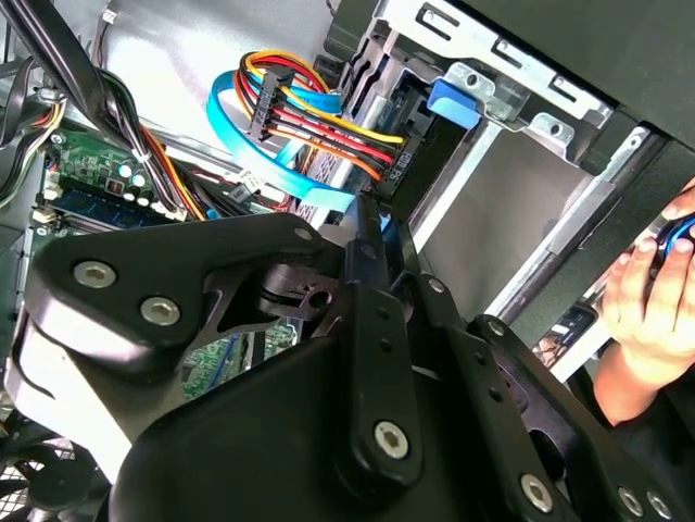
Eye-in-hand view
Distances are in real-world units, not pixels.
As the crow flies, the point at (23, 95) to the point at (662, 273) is 17.4 inches.
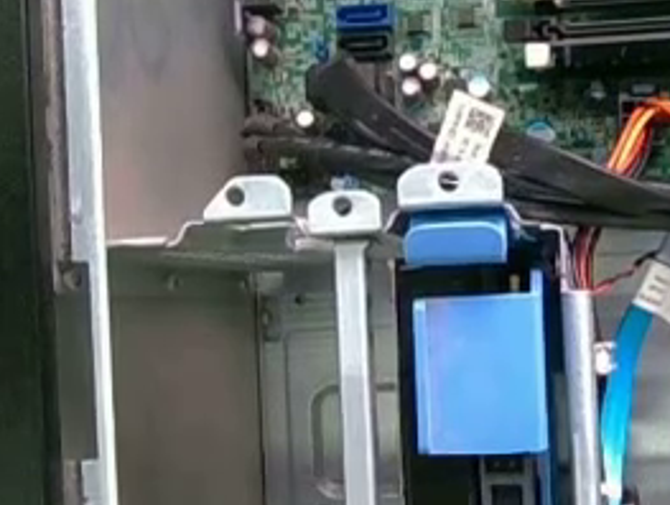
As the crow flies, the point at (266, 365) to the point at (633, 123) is 5.6 inches.
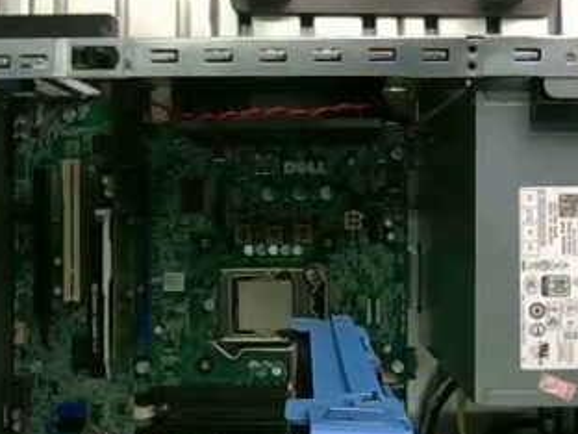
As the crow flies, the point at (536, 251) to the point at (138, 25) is 11.3 inches.
